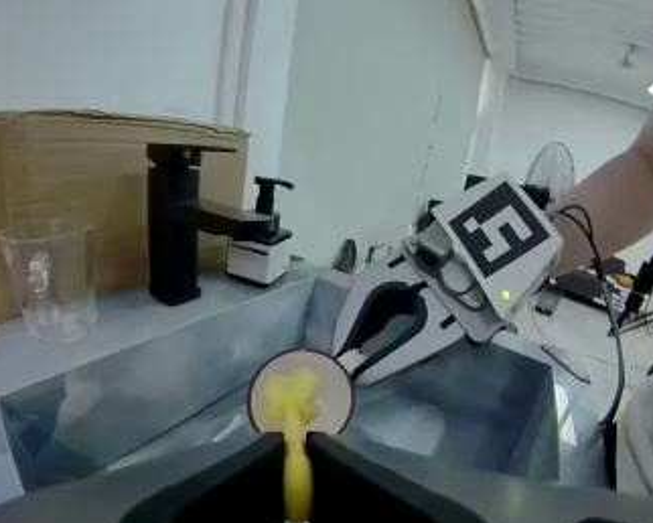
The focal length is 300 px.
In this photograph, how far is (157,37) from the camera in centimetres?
30.2

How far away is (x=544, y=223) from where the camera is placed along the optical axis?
7.21 inches

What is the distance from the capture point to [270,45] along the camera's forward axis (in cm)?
42.6

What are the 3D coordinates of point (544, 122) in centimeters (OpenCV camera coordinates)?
(286.6, -182.9, 348.6)

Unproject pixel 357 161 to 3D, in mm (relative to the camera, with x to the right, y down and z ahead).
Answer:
(134, -417, 1253)

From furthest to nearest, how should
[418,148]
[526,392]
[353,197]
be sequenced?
[418,148] → [353,197] → [526,392]

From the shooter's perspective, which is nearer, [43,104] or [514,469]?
[43,104]

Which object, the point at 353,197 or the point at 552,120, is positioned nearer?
the point at 353,197

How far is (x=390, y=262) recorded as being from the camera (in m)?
0.263

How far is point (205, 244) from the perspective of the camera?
396mm

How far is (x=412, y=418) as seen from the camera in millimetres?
371

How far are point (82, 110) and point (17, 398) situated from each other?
27.4 centimetres

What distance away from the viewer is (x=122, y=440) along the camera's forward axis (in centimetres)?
23.5

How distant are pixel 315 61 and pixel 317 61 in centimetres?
1.2

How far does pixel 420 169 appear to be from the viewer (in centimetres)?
197.8

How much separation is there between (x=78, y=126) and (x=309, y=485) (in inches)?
13.91

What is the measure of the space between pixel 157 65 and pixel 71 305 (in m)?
0.306

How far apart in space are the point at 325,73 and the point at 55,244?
96.8 cm

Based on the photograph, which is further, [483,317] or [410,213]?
[410,213]

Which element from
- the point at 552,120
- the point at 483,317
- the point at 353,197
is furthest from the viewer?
the point at 552,120

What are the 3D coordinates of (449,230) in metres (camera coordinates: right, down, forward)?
(0.090, -0.024, 0.221)

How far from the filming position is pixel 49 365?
0.579 feet

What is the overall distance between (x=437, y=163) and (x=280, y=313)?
2.236 meters
